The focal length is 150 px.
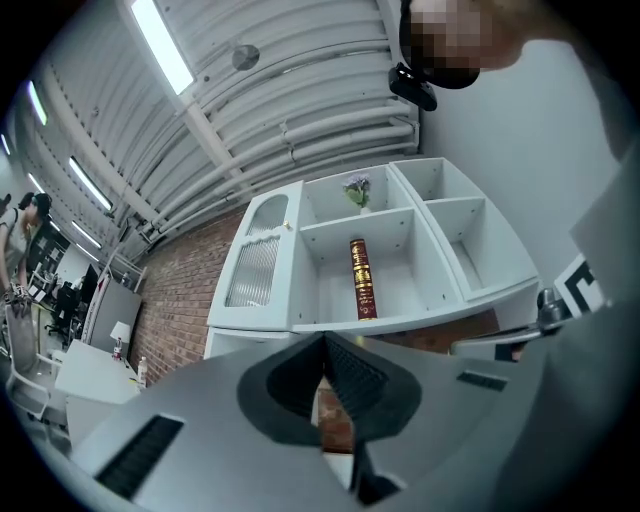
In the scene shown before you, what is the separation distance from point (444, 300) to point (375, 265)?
317mm

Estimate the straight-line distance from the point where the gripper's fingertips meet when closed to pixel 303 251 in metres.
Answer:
0.41

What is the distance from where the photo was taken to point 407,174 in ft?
1.94

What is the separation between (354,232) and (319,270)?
249 millimetres

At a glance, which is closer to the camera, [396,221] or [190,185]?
[396,221]

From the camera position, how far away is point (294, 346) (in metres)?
0.08

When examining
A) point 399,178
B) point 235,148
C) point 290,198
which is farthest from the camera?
point 235,148

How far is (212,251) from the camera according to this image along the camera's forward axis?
121.7cm

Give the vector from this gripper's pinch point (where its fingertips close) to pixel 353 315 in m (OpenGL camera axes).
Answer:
(0.113, -0.166, -0.417)

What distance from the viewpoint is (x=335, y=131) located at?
3.747ft

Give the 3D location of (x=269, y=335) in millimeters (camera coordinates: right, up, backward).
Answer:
(-124, -193, -330)

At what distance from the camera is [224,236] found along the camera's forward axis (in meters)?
1.27

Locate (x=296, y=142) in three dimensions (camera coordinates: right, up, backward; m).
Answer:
(-0.205, 0.968, -1.098)

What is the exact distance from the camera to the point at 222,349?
38.2 centimetres

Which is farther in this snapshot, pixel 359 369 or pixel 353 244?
pixel 353 244

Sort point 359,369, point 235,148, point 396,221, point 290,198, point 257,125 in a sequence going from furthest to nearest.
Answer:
point 235,148, point 257,125, point 290,198, point 396,221, point 359,369

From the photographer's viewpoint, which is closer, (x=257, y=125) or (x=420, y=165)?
(x=420, y=165)

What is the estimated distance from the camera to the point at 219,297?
1.418 ft

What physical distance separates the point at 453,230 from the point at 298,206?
61.3 cm

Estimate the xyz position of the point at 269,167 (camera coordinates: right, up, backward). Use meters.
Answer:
(-0.440, 0.764, -1.154)

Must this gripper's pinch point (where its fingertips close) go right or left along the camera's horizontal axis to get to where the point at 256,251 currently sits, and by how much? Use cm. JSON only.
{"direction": "left", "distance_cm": 23.2}

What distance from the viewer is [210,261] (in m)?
1.14

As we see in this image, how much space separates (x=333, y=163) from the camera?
3.877 feet

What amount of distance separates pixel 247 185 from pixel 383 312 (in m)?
1.53

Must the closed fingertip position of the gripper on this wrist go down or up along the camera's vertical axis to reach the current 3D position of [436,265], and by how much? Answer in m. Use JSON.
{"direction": "up", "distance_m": 0.029}

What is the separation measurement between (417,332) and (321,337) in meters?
0.56

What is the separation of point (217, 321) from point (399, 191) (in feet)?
2.49
